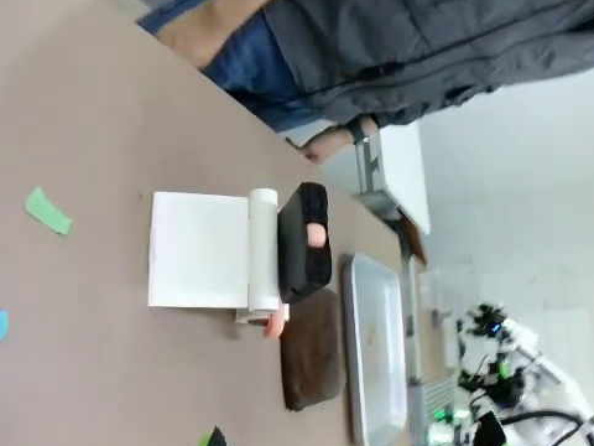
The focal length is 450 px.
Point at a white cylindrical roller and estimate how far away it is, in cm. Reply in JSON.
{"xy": [264, 283], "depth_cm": 37.7}
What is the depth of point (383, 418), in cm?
89.8
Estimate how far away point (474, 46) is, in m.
0.54
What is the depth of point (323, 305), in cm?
66.5
